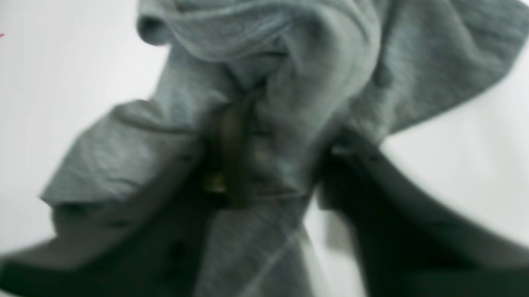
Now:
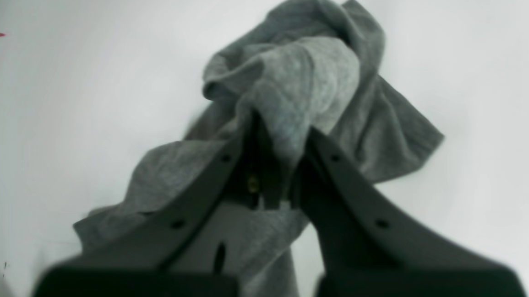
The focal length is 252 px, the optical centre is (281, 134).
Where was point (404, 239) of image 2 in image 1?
on the gripper
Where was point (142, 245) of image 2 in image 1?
on the gripper
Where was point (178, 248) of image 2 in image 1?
on the gripper
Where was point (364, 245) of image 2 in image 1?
on the gripper
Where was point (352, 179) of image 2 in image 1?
on the gripper
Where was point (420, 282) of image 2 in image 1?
on the gripper
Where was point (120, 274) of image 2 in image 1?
on the gripper
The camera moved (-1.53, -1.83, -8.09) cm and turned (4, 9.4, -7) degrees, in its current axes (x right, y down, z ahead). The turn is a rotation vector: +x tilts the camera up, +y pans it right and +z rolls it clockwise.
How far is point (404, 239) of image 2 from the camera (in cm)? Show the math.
Match in image 1: it moves with the camera, so can't triangulate
Depth ≈ 5.3 cm
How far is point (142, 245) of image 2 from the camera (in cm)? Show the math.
Match in image 1: it moves with the camera, so can't triangulate
Depth ≈ 5.2 cm
